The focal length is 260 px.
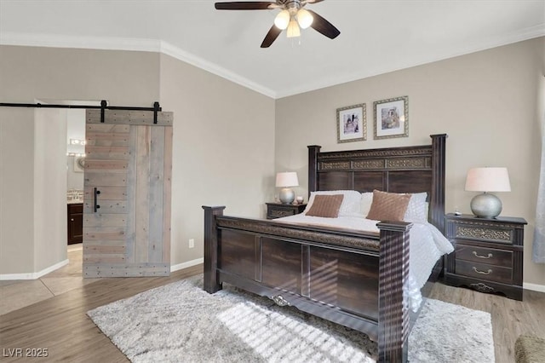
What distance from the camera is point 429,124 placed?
3629mm

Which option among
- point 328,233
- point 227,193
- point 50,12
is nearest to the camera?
point 328,233

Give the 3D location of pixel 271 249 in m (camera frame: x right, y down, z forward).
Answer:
(-0.01, 0.62, 2.43)

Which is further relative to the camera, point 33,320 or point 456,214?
point 456,214

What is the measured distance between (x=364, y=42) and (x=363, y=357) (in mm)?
3391

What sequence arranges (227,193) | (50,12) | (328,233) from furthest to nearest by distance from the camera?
1. (227,193)
2. (50,12)
3. (328,233)

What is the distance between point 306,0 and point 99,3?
216cm

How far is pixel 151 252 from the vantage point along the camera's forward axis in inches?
133

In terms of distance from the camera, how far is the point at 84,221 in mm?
3250

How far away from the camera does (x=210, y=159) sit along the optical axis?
13.6ft

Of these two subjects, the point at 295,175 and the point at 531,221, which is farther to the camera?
the point at 295,175

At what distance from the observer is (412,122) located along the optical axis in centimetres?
376

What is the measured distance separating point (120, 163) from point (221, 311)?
7.34 ft

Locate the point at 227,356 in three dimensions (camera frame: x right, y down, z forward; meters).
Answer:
(-0.31, 1.19, 1.80)

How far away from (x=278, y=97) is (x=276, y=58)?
1439 mm

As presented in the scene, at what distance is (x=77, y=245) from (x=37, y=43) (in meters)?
3.53

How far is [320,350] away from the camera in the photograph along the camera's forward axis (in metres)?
1.88

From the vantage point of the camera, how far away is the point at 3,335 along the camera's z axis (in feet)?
6.73

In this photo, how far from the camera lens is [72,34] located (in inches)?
128

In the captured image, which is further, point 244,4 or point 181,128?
point 181,128

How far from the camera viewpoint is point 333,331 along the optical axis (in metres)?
2.12

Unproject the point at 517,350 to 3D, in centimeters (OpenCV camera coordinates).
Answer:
(107, 74, 116)

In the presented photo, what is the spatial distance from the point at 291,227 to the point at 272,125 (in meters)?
3.36
